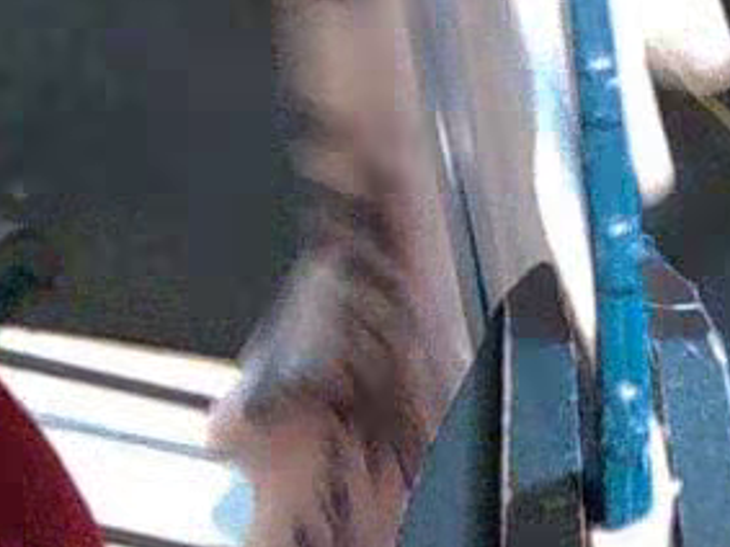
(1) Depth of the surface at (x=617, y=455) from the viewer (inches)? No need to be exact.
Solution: around 3in
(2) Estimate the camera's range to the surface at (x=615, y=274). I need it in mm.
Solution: around 77mm
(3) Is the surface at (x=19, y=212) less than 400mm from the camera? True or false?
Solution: false
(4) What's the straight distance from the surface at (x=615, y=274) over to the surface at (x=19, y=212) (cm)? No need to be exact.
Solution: around 99cm
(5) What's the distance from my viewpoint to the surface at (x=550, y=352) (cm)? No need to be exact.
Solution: around 9cm
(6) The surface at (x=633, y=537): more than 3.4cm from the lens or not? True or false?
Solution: true
